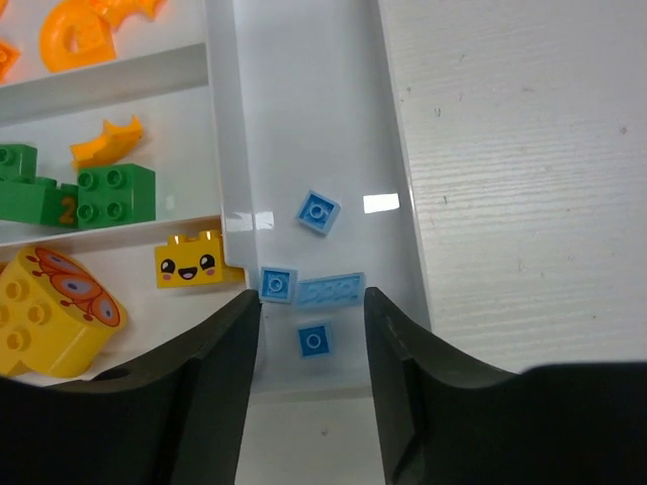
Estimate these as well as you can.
Prompt: How far should the jaws open to grab the small blue lego located at (315, 341)? Report lengths in metres. Digits only.
Response: 0.015

Prompt: What would you say the width of the small blue brick located at (317, 212) is? Report lengths in metres. Digits only.
Response: 0.017

Prompt: How far does the curved orange lego located at (75, 35) sit from the small blue lego located at (315, 341)? Report lengths in metres. Digits only.
Response: 0.212

Prompt: What's the z-distance of the small blue brick located at (317, 212) from the camera? Report lengths in metres. Digits only.
Response: 0.196

Prompt: From the camera, how far is the small blue lego located at (315, 341)? Report lengths in metres. Digits only.
Response: 0.191

